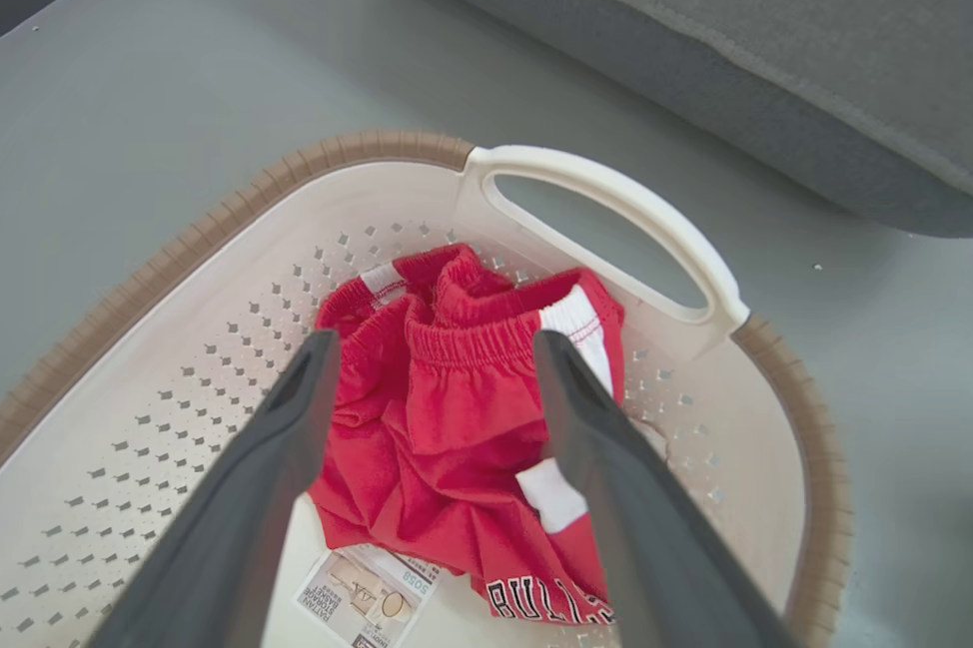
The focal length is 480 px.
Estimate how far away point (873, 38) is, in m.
0.222
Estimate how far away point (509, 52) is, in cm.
42.6
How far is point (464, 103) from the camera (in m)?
0.404
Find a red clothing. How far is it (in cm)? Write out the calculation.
Location: (449, 427)
Edges: (458, 574), (475, 251)
Size in pixels = √((475 - 458)² + (574 - 251)²) = 323 px
Real size ≈ 15.1 cm
Distance from the camera = focal length · real size / size in pixels = 480 · 15.1 / 323 = 22.4 cm
